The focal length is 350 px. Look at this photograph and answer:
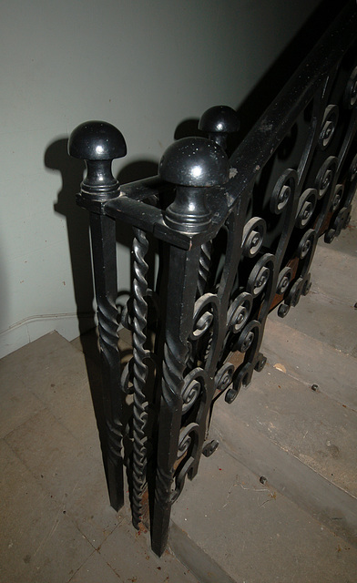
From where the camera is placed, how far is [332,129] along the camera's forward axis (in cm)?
103

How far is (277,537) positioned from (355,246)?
1256 millimetres

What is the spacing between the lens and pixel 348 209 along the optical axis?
1.65 metres

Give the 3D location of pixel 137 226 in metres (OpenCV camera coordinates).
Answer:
(-0.08, -0.13, 0.70)

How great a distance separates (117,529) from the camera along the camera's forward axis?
4.30ft

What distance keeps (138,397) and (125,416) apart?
0.83m

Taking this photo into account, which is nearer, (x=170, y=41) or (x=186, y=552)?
(x=186, y=552)

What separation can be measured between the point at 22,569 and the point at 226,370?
97cm

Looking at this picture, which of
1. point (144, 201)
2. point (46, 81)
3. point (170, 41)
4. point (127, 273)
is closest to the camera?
point (144, 201)

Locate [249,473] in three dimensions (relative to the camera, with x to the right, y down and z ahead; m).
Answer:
(0.26, 0.68, 1.31)

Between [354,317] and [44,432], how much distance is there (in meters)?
1.45

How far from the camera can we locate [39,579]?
3.87 ft

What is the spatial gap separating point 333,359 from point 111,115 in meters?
1.65

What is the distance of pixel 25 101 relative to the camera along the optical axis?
5.09ft

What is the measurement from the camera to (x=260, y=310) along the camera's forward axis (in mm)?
1236

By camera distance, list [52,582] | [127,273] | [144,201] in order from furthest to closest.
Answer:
[127,273] > [52,582] > [144,201]

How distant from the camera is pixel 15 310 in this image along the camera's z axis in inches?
77.5

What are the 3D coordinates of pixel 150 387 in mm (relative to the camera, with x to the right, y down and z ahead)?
(-170, 589, 2156)

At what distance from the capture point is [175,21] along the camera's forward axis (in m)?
1.96

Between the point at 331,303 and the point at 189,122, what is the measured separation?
5.16ft

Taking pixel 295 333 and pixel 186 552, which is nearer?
pixel 186 552

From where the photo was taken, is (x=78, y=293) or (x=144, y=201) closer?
(x=144, y=201)

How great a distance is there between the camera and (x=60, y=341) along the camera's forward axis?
2010 millimetres
